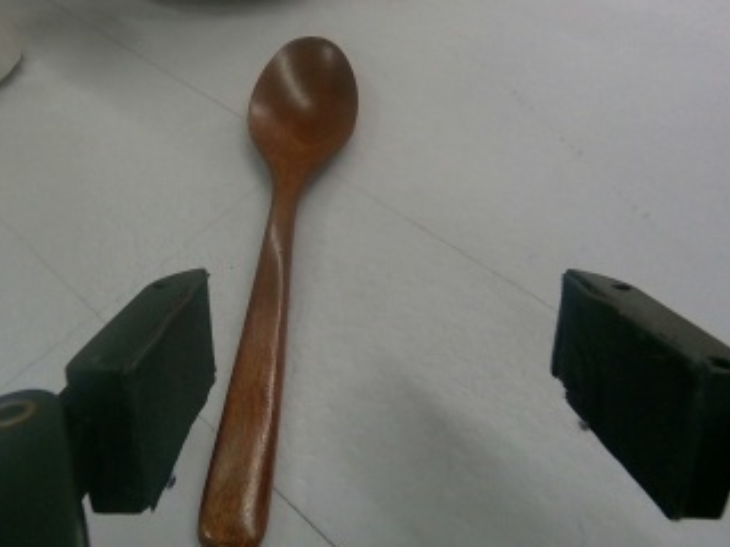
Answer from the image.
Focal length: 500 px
If I'm looking through this camera, how far away is the spoon at (272, 283)? 148 mm
How far away from the viewer does pixel (416, 315) sit? 155 mm
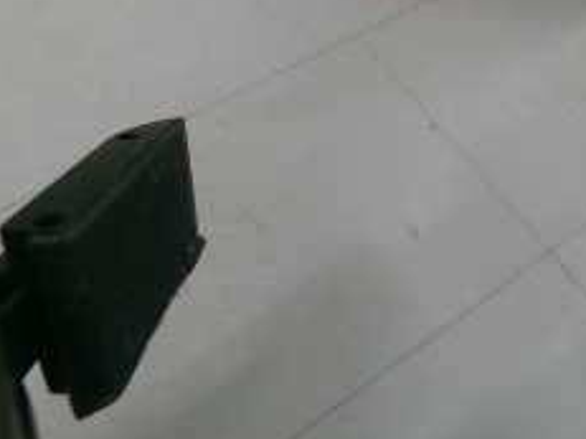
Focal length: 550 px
If I'm looking through this camera, how far away is pixel (381, 59)? 175 mm
How far away from the viewer does pixel (224, 181) sit? 160 mm
